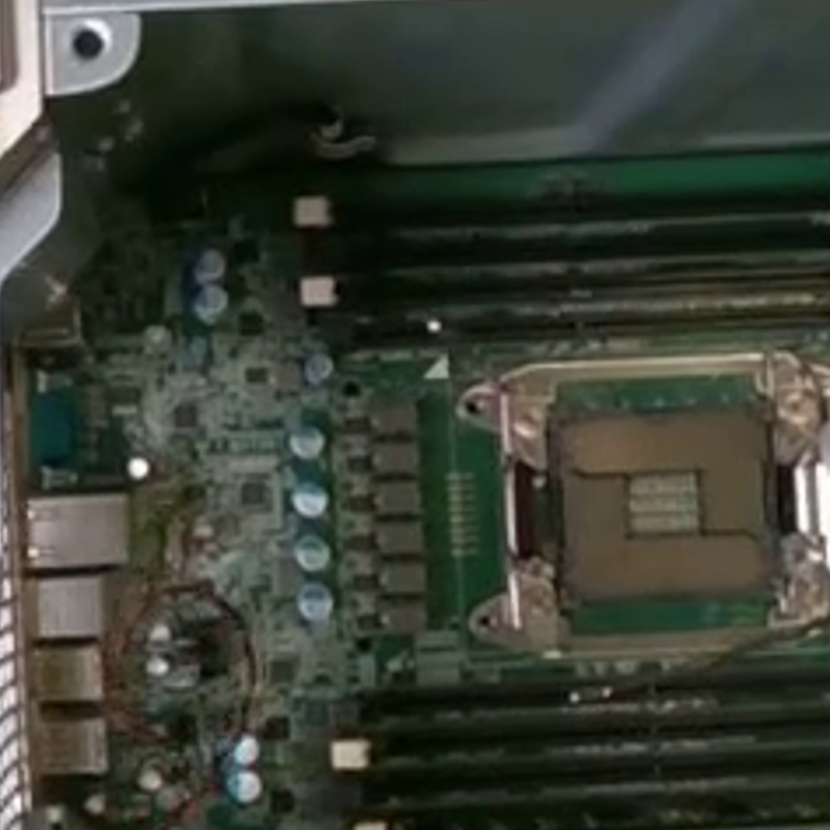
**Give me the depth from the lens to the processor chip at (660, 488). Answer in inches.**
14.2 in

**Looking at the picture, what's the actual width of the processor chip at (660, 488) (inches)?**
2.2 in

